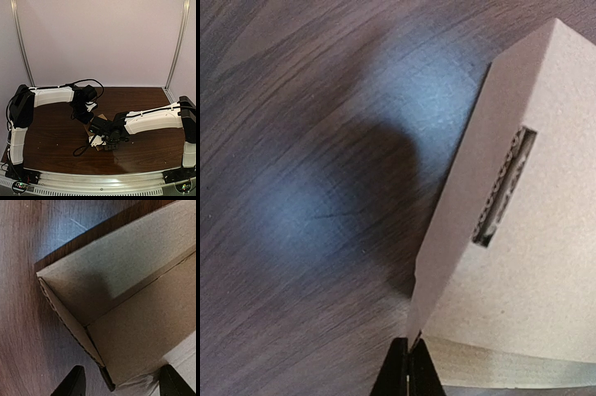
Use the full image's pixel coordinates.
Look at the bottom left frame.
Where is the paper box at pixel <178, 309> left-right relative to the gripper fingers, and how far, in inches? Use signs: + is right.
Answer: +1.1
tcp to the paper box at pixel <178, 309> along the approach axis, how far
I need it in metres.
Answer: 0.017
